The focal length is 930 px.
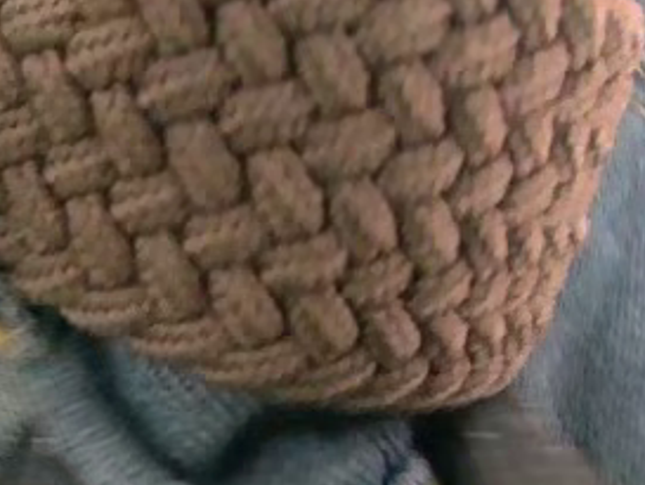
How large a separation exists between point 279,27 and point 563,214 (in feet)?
0.085

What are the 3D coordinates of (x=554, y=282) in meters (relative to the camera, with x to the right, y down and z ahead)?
(0.017, 0.003, 0.072)

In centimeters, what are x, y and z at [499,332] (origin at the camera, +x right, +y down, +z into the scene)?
(1.3, 0.7, 7.0)

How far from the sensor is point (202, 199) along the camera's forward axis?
0.060 m

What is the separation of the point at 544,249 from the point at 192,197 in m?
0.027

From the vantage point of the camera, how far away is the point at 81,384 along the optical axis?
0.216 feet

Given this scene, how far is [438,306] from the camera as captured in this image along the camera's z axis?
66 millimetres

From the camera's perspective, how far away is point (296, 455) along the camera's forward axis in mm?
65

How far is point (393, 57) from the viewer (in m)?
0.061

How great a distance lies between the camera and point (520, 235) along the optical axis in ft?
0.225

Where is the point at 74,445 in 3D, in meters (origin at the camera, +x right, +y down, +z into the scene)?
(-0.018, 0.015, 0.065)

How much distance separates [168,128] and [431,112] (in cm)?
1.7

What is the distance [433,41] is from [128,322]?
0.028 m

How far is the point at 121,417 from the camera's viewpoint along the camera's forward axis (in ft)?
0.213

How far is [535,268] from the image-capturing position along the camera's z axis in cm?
7.0

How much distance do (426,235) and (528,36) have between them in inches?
0.60

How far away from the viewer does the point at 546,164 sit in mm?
69
